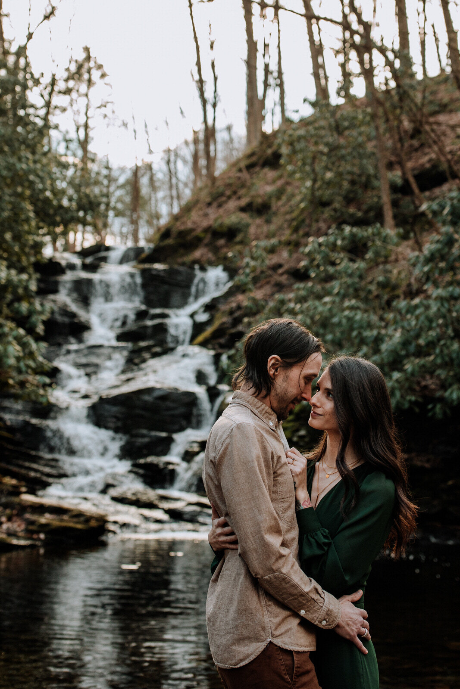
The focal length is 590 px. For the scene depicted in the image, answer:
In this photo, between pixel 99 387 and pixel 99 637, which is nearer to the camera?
pixel 99 637

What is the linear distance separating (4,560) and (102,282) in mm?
15970

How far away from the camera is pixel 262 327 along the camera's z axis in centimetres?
227

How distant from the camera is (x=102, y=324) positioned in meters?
22.3

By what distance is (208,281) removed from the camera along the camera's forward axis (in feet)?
77.1

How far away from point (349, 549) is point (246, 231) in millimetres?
22703

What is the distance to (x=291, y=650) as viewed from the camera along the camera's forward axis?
1846mm

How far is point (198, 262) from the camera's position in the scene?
25.3 meters

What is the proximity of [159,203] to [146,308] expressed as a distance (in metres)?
28.1

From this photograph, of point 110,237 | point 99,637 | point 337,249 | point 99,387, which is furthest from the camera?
point 110,237

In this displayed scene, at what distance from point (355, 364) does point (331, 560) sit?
30.0 inches

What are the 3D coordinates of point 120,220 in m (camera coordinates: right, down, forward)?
(-8.32, -9.49, 45.16)

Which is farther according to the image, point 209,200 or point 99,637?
point 209,200

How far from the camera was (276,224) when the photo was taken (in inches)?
910

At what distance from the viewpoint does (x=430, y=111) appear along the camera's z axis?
63.5 ft

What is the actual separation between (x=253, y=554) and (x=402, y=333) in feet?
26.1

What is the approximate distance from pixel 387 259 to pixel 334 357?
11.0 metres

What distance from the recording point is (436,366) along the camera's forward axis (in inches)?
359

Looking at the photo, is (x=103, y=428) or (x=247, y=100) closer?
(x=103, y=428)

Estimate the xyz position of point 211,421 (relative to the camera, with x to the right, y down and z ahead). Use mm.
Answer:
(-485, 2071, 15836)

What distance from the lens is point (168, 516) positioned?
12070 millimetres

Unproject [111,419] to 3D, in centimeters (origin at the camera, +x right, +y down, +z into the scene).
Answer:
(-316, 199, 1577)

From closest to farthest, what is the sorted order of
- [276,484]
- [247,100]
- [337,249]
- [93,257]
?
[276,484] → [337,249] → [93,257] → [247,100]
